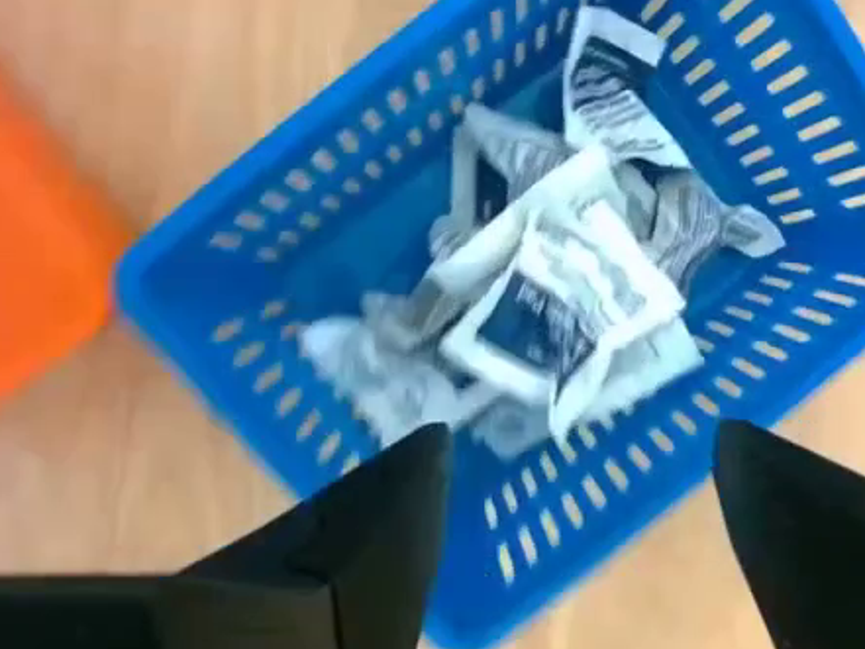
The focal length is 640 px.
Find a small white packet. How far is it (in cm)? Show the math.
Location: (614, 48)
Edge pixels: (626, 20), (626, 159)
Span in pixels = 159 − 20 = 139 px
Physical span ≈ 3.5 cm
Distance from the camera = focal length × physical span ÷ span in pixels = 640 × 3.5 ÷ 139 = 16.1 cm
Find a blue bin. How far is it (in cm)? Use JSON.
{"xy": [295, 234], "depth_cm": 16.1}
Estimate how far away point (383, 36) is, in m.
0.17
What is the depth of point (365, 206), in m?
0.17
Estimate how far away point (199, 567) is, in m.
0.06
